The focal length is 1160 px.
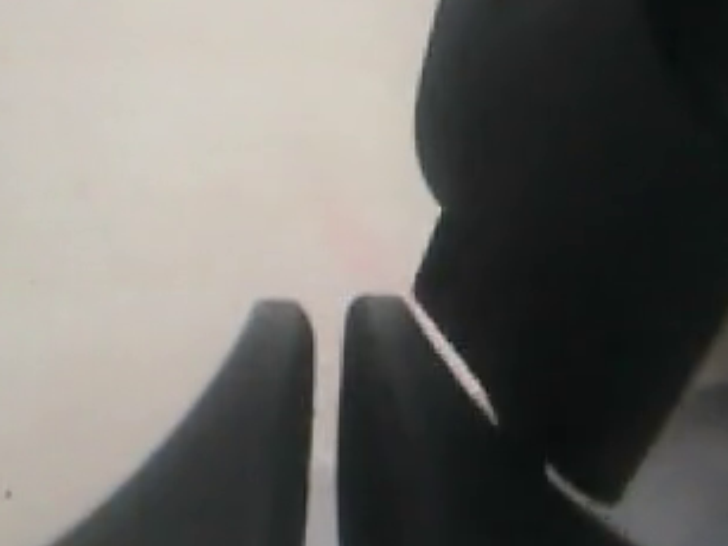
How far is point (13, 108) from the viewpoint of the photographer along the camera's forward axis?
46.3 centimetres

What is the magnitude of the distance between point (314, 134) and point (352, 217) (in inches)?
2.00

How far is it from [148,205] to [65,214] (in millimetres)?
40

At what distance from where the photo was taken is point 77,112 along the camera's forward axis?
483mm

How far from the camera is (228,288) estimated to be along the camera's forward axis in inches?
18.85

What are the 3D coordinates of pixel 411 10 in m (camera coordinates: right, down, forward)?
(0.029, -0.160, 0.703)

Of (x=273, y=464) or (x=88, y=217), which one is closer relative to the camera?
(x=273, y=464)

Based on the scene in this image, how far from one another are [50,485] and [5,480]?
0.60 inches

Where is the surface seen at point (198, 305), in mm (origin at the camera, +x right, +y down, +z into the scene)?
(-66, 12, 464)

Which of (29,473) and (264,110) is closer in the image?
(29,473)

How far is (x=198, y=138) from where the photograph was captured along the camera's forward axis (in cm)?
52.1

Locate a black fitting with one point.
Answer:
(577, 226)

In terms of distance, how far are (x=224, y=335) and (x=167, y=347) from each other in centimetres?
2.8

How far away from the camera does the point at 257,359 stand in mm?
102

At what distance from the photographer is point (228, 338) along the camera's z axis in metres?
0.463

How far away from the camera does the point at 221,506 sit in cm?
7.8

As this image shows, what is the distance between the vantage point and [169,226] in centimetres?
47.9
